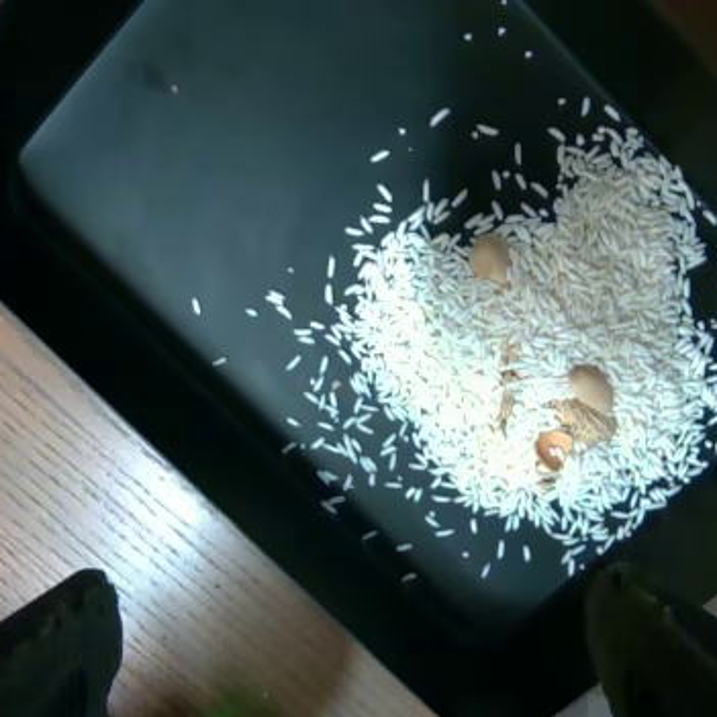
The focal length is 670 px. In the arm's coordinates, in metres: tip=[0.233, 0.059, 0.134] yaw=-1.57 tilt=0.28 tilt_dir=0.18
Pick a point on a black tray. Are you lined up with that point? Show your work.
Black tray: at (131, 193)
Where the gripper would land: (367, 391)
Gap right in the image: about -0.082 m
Gap up in the image: about 0.068 m
Image right, in the arm's axes = (cos(yaw), sin(yaw)) = (cos(-1.57), sin(-1.57)) = (0.001, -1.000)
Image up, in the arm's axes = (-sin(yaw), cos(yaw)) = (1.000, 0.001)
Move = gap right * image right + gap up * image up = -0.082 * (0.001, -1.000) + 0.068 * (1.000, 0.001) = (0.068, 0.082) m
New position = tip + move = (0.233, 0.059) + (0.068, 0.082) = (0.301, 0.141) m
Distance to move = sqrt(0.068^2 + 0.082^2) = 0.107 m
Lined up (within 0.02 m)? 0.107 >= 0.02, so no
